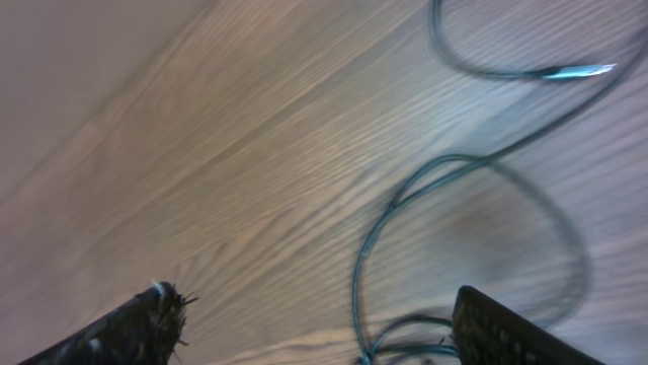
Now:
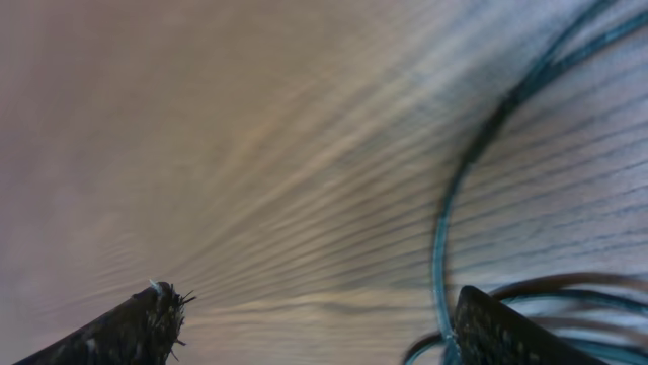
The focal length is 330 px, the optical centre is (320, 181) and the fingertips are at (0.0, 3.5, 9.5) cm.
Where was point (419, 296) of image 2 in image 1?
[348, 333]
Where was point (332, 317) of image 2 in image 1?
[298, 355]
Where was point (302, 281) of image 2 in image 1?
[278, 331]
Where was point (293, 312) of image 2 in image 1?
[273, 355]
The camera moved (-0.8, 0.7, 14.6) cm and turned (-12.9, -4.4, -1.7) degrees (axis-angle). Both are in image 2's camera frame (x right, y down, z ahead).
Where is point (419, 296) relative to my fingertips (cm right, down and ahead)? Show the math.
Match in image 1: (348, 333)
Lens distortion: small
Without the rotation = (348, 333) rotated by (12.9, 4.4, 1.7) degrees = (368, 252)
Shift in x = 368 - 419 = -51 px
Pixels from centre = 368 - 320 = 48 px
Depth = (focal length × move right - pixels from centre × move ahead) / shift = (330 × (-0.8) - 48 × 14.6) / (-51) = (-264 - 700.8) / (-51) = -964.8 / (-51) = 18.9 cm
Right of the camera = (x - centre x) × depth / focal length = (419 - 320) × 18.9 / 330 = 5.7 cm
Down from the camera = (y - centre y) × depth / focal length = (296 - 181) × 18.9 / 330 = 6.6 cm
From the fingertips = (right, down, depth) - fingertips = (5.7, 6.6, 18.9) - (0.0, 3.5, 9.5) = (5.7, 3.1, 9.4) cm
Between the fingers? no
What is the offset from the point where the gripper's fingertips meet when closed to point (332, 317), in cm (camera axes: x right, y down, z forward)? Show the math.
Match in image 1: (298, 355)
Lens distortion: small
Without the rotation = (298, 355) rotated by (12.9, 4.4, 1.7) degrees = (321, 268)
Shift in y = 268 - 317 = -49 px
Pixels from centre = 268 - 181 = 87 px
Depth = (focal length × move down - pixels from centre × move ahead) / shift = (330 × 0.7 - 87 × 14.6) / (-49) = (231 - 1270.2) / (-49) = -1039.2 / (-49) = 21.2 cm
Right of the camera = (x - centre x) × depth / focal length = (332 - 320) × 21.2 / 330 = 0.8 cm
Down from the camera = (y - centre y) × depth / focal length = (317 - 181) × 21.2 / 330 = 8.7 cm
From the fingertips = (right, down, depth) - fingertips = (0.8, 8.7, 21.2) - (0.0, 3.5, 9.5) = (0.8, 5.2, 11.7) cm
Between the fingers? no
